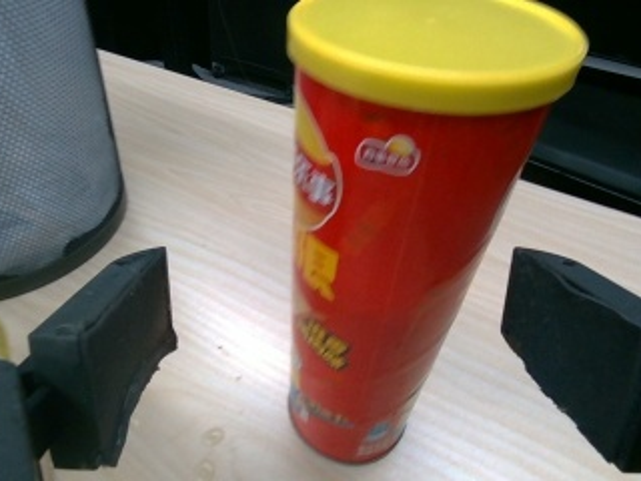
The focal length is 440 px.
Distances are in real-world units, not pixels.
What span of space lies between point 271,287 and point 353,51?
0.241 m

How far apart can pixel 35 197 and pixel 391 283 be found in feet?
0.810

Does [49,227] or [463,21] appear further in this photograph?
[49,227]

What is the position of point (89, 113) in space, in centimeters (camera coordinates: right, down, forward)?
(-15.5, -8.5, 28.3)

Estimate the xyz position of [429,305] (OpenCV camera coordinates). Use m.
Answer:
(0.034, 0.021, 0.140)

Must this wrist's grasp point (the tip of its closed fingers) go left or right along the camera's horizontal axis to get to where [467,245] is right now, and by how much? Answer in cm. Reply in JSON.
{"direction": "right", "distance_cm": 3.8}

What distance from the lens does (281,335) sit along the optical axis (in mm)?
290

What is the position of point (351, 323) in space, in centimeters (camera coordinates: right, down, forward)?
(1.0, 2.8, 14.7)

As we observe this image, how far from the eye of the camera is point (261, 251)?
342mm

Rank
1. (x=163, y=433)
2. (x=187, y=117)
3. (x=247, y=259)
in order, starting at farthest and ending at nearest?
(x=187, y=117)
(x=247, y=259)
(x=163, y=433)

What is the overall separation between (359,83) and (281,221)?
0.282 metres

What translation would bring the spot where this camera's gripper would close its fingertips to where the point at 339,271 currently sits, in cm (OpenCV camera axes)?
(0.3, 0.3, 2.1)

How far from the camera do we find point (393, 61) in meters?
0.090

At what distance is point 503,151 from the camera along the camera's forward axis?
0.103 metres

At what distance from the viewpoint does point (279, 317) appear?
0.985 feet

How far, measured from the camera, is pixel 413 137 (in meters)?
0.096

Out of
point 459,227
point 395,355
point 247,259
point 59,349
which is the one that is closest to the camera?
point 59,349

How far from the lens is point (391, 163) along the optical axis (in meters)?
0.102

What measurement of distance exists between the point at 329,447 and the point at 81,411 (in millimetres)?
180

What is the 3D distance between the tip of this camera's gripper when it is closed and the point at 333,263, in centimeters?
2.0

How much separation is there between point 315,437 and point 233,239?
17.6cm

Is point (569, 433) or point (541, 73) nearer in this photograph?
point (541, 73)

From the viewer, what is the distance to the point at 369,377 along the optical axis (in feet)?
0.551

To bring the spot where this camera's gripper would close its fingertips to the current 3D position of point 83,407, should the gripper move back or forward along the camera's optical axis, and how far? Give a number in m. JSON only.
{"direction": "back", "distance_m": 0.048}

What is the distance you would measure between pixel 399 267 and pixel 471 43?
6.0 cm

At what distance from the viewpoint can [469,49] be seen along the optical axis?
0.097 m

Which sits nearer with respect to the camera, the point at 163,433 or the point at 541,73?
the point at 541,73
